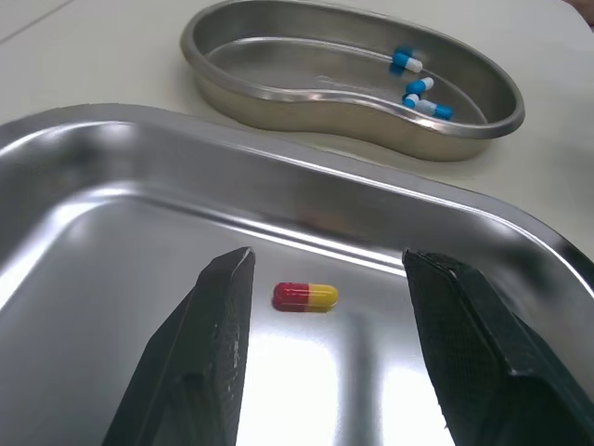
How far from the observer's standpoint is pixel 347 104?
0.163 meters

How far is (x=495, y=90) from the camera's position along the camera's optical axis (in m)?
0.204

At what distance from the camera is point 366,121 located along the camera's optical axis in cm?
16.8

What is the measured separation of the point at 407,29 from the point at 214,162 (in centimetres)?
17.5

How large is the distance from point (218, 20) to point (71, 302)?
0.552 ft

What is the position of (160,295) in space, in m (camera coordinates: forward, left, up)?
(0.115, 0.044, -0.022)

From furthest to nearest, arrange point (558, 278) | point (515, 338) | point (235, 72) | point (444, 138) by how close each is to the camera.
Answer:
point (235, 72)
point (444, 138)
point (558, 278)
point (515, 338)

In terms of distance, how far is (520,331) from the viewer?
6.3cm

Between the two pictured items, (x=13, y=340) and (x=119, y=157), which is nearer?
(x=13, y=340)

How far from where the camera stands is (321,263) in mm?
133

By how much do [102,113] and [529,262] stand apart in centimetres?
15.8

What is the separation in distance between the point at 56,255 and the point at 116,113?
0.053 m

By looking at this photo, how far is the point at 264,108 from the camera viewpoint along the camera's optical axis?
16.1 cm

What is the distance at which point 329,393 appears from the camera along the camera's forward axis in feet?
0.344

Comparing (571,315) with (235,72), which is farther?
(235,72)

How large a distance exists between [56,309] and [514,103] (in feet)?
0.712

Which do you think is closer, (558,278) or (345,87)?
(558,278)

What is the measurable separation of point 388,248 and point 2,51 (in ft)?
0.702

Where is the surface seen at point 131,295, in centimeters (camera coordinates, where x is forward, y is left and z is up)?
(11.3, 5.2, -2.2)

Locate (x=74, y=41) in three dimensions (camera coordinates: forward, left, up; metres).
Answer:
(0.201, 0.125, 0.102)

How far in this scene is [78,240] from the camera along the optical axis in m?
0.122

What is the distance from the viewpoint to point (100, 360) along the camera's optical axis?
0.100 meters

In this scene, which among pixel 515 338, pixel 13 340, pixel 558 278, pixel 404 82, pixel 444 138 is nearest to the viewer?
pixel 515 338
